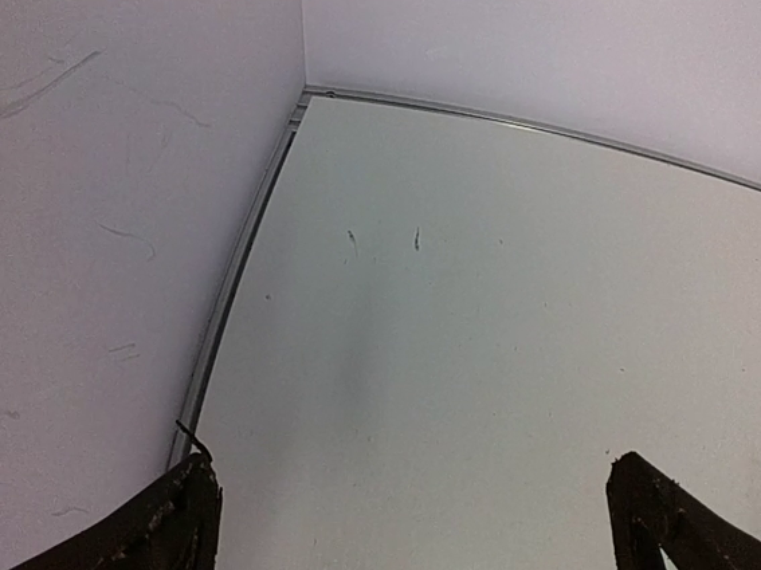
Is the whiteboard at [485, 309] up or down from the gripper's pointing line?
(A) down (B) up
(A) down
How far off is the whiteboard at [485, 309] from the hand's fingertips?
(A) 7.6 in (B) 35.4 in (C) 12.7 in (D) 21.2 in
(C) 12.7 in
